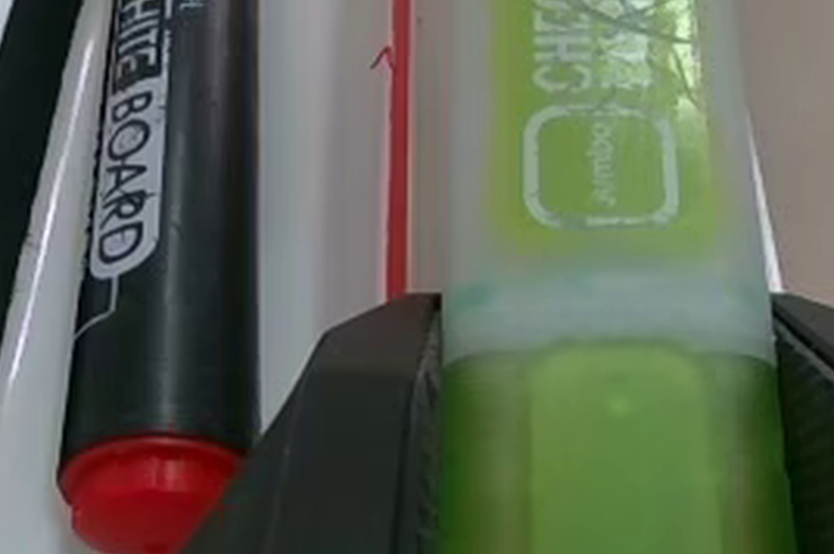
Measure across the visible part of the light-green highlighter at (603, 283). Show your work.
True span: about 2.4 cm
Opposite edges: (449, 283), (767, 283)
Span in the image = 767 - 449 = 318 px
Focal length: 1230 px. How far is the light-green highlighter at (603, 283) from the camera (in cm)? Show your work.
Distance = focal length * true span / span in the image = 1230 * 2.4 / 318 = 9.3 cm
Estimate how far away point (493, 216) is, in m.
0.094
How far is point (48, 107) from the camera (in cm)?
15.9
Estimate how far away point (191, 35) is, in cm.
14.6
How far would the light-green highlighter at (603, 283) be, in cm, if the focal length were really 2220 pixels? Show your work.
Distance = focal length * true span / span in the image = 2220 * 2.4 / 318 = 16.8 cm
